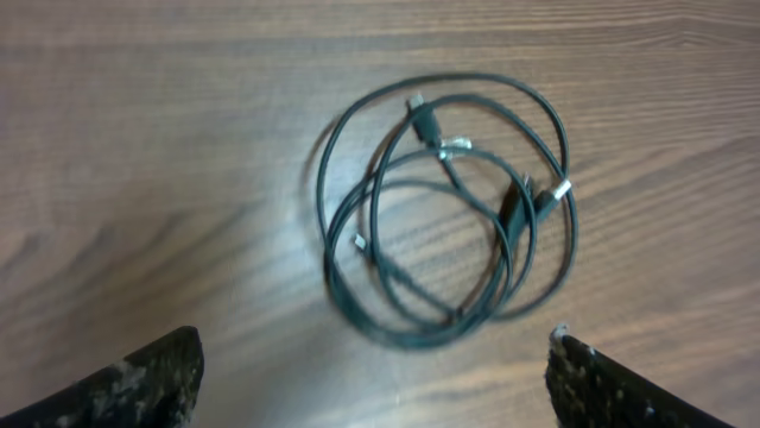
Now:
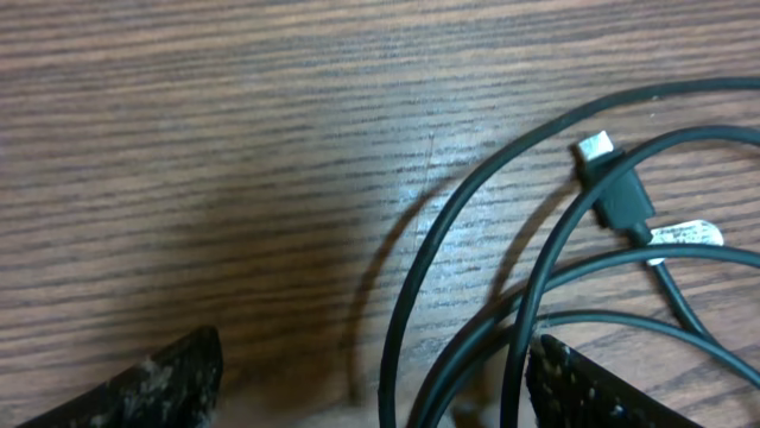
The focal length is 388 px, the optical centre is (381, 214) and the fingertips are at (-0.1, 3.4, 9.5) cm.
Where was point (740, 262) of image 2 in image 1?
[478, 157]
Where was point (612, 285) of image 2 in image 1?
[424, 170]
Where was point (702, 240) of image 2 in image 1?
[463, 146]
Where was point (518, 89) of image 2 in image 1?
[380, 73]
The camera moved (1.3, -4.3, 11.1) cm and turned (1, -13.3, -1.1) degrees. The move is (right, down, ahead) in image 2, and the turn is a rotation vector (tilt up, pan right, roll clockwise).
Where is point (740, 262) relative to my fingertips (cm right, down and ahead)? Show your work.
In image 1: (478, 157)
Lens distortion: small
Without the rotation = (478, 157) rotated by (-1, 13.3, 1.1) degrees = (582, 162)
Disparity in x = 582 - 740 = -158 px
Pixels from centre = 582 - 381 = 201 px
Depth = (focal length * move right - pixels from centre * move ahead) / disparity = (388 * 1.3 - 201 * 11.1) / (-158) = (504.4 - 2231.1) / (-158) = -1726.7 / (-158) = 10.9 cm
Right of the camera: about 10.3 cm
Down from the camera: about 1.4 cm
Offset = (right, down, depth) - fingertips = (10.3, 1.4, 10.9) - (-0.1, 3.4, 9.5) = (10.4, -2.0, 1.4) cm
Between the fingers? no
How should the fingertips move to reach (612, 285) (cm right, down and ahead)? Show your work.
In image 1: (424, 170)
Lens distortion: small
Without the rotation = (424, 170) rotated by (-1, 13.3, 1.1) degrees = (520, 176)
Disparity in y = 176 - 285 = -109 px
Pixels from centre = 176 - 214 = -38 px
Depth = (focal length * move down - pixels from centre * move ahead) / disparity = (388 * (-4.3) - (-38) * 11.1) / (-109) = (-1668.4 - (-421.8)) / (-109) = -1246.6 / (-109) = 11.4 cm
Right of the camera = (x - centre x) * depth / focal length = (612 - 381) * 11.4 / 388 = 6.8 cm
Down from the camera = (y - centre y) * depth / focal length = (285 - 214) * 11.4 / 388 = 2.1 cm
Offset = (right, down, depth) - fingertips = (6.8, 2.1, 11.4) - (-0.1, 3.4, 9.5) = (6.9, -1.3, 1.9) cm
Between the fingers? no
